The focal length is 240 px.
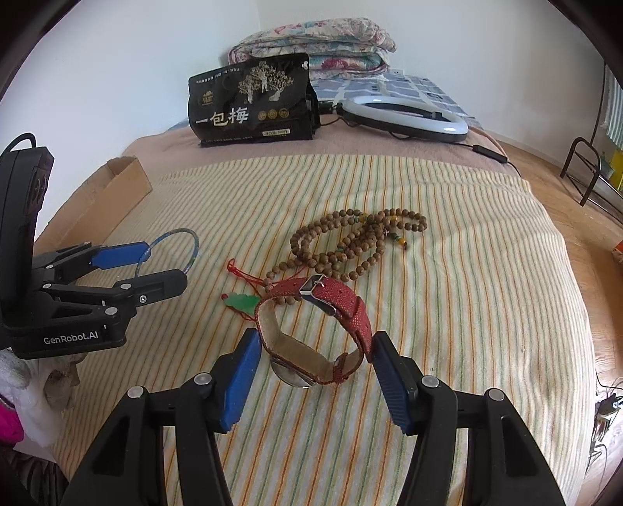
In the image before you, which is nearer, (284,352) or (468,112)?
(284,352)

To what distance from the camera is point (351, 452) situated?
100 millimetres

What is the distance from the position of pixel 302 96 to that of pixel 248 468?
42.1 centimetres

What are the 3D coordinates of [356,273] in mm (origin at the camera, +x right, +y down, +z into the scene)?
(33, 15, 169)

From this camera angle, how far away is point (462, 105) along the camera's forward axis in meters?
1.097

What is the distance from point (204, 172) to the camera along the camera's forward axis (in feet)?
1.049

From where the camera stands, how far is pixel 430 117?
37.5 cm

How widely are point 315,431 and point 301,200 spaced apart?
0.205 meters

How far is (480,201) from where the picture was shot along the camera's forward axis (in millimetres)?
221

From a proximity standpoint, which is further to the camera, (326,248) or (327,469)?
(326,248)

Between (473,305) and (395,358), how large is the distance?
0.110m

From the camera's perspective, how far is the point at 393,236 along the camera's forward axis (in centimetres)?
19.4

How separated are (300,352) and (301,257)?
83 millimetres

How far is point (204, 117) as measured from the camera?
35.7 cm

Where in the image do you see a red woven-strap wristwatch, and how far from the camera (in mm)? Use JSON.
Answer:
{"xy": [312, 331], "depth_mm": 154}

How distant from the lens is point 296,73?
0.964 feet

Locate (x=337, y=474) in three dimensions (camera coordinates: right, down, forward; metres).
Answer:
(0.015, 0.124, 0.091)

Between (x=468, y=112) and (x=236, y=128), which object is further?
(x=468, y=112)
